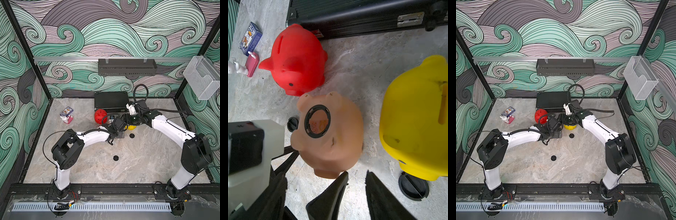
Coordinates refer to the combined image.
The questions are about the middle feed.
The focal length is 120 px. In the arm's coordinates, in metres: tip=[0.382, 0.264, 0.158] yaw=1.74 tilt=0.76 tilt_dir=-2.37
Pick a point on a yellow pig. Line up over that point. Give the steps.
Yellow pig: at (429, 124)
Going straight down, the gripper lands at: (352, 157)
Offset right in the image ~ 0.077 m
Offset up in the image ~ 0.040 m
Image right, in the arm's axes = (cos(yaw), sin(yaw)) = (cos(1.74), sin(1.74)) = (-0.168, 0.986)
Image up, in the arm's axes = (-sin(yaw), cos(yaw)) = (-0.986, -0.168)
Move = offset right * image right + offset up * image up = 0.077 * (-0.168, 0.986) + 0.040 * (-0.986, -0.168) = (-0.052, 0.069) m
New position = tip + move = (0.382, 0.264) + (-0.052, 0.069) = (0.330, 0.333) m
Length of the move = sqrt((-0.052)**2 + 0.069**2) = 0.086 m
Lined up before the move (within 0.02 m)? 0.086 >= 0.02, so no
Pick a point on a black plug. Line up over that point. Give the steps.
Black plug: at (414, 187)
Going straight down, the gripper lands at: (352, 157)
Offset right in the image ~ 0.072 m
Offset up in the image ~ -0.046 m
Image right, in the arm's axes = (cos(yaw), sin(yaw)) = (cos(1.74), sin(1.74)) = (-0.168, 0.986)
Image up, in the arm's axes = (-sin(yaw), cos(yaw)) = (-0.986, -0.168)
Move = offset right * image right + offset up * image up = 0.072 * (-0.168, 0.986) + (-0.046) * (-0.986, -0.168) = (0.033, 0.079) m
New position = tip + move = (0.382, 0.264) + (0.033, 0.079) = (0.415, 0.343) m
Length of the move = sqrt(0.033**2 + 0.079**2) = 0.086 m
Lined up before the move (within 0.02 m)? 0.086 >= 0.02, so no
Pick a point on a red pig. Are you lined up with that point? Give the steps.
Red pig: at (298, 60)
Going straight down, the gripper lands at: (352, 157)
Offset right in the image ~ -0.079 m
Offset up in the image ~ 0.137 m
Image right, in the arm's axes = (cos(yaw), sin(yaw)) = (cos(1.74), sin(1.74)) = (-0.168, 0.986)
Image up, in the arm's axes = (-sin(yaw), cos(yaw)) = (-0.986, -0.168)
Move = offset right * image right + offset up * image up = -0.079 * (-0.168, 0.986) + 0.137 * (-0.986, -0.168) = (-0.122, -0.101) m
New position = tip + move = (0.382, 0.264) + (-0.122, -0.101) = (0.260, 0.163) m
Length of the move = sqrt((-0.122)**2 + (-0.101)**2) = 0.158 m
Lined up (within 0.02 m)? 0.158 >= 0.02, so no
